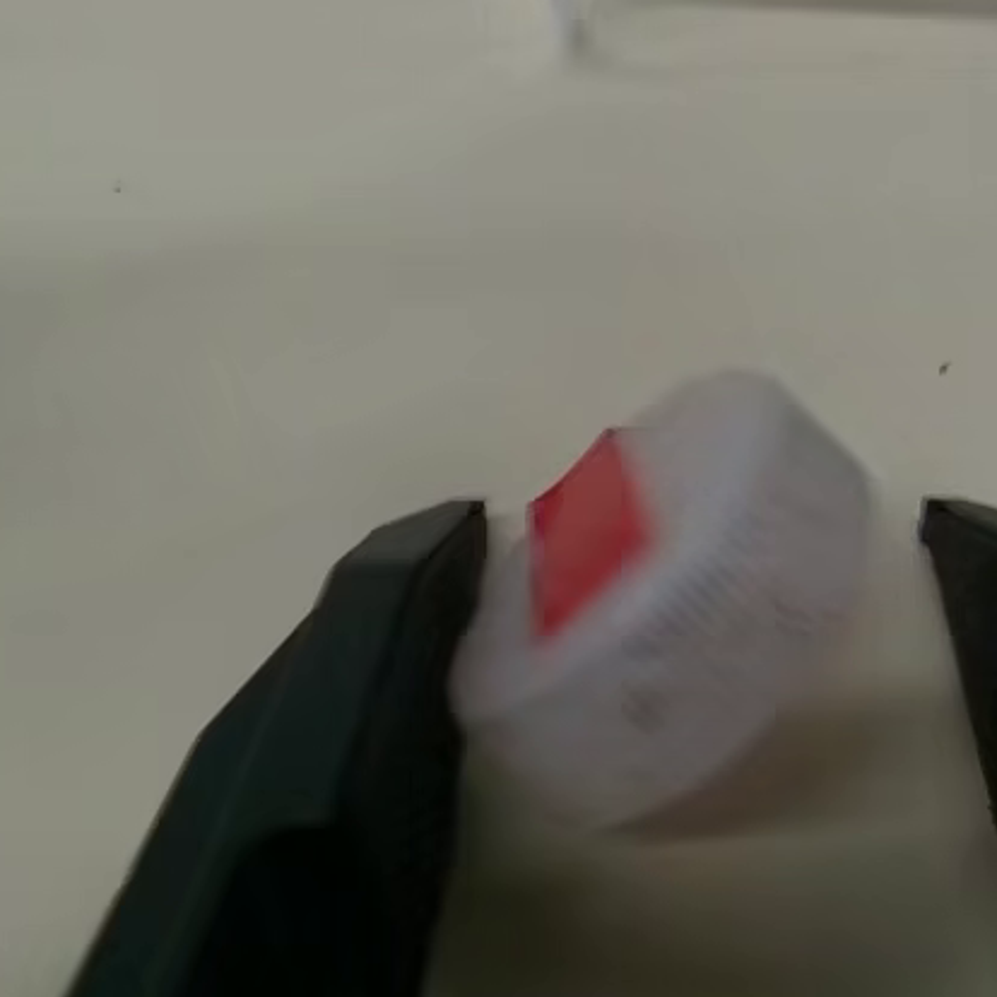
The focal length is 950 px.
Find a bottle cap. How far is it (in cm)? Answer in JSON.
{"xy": [661, 586], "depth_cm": 7.1}
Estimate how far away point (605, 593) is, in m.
0.073
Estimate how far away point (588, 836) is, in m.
0.082
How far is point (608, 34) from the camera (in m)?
0.172
